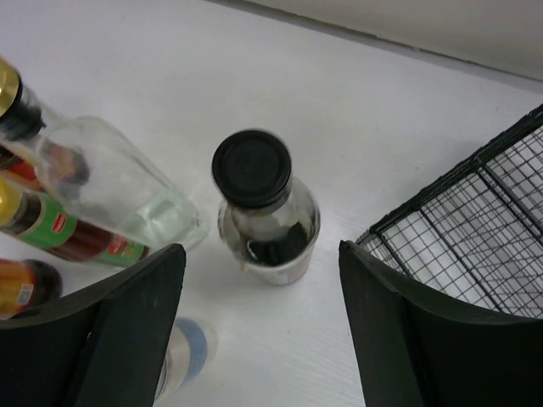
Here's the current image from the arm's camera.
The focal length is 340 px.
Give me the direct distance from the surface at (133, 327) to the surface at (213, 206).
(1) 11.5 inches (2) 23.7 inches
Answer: 1
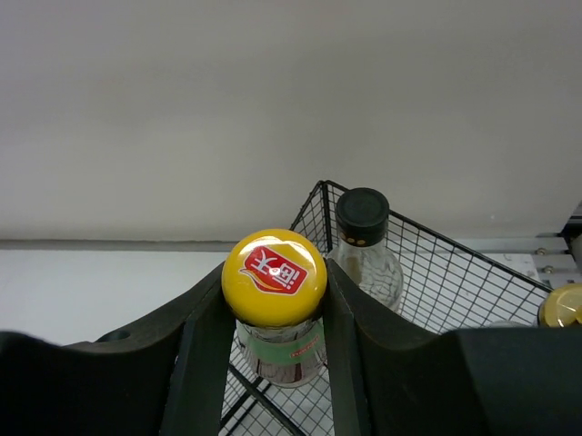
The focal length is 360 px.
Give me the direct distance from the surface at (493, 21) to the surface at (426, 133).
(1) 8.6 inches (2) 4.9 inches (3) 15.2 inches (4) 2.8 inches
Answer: 2
